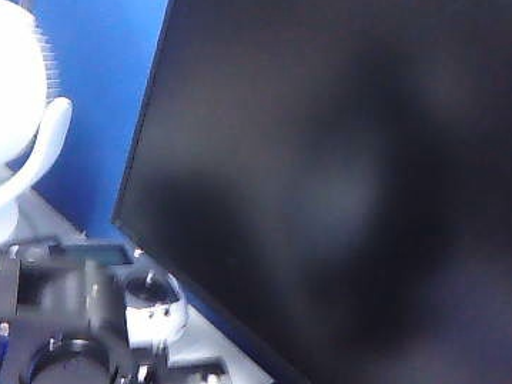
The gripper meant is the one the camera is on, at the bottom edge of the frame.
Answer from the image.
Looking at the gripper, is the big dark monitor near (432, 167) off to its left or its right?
Right.
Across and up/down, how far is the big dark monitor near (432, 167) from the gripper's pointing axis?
Right 10.9 cm / down 15.6 cm.
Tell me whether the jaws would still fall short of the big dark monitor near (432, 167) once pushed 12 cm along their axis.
yes
